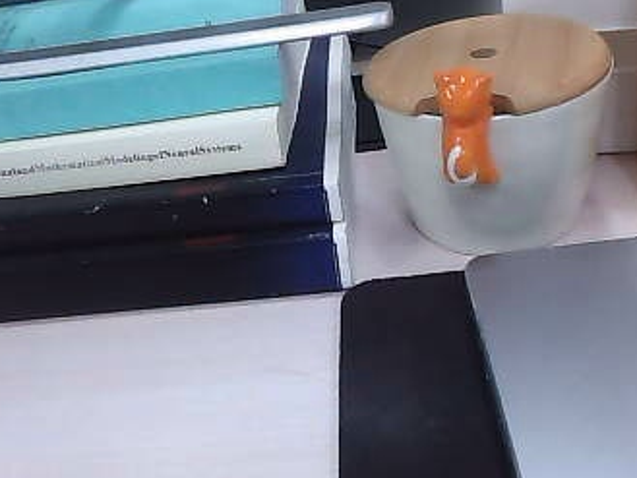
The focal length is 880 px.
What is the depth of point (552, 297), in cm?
32.4
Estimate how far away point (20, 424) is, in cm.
34.9
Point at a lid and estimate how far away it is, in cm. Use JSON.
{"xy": [546, 60], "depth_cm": 36.4}
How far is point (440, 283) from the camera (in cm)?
37.1
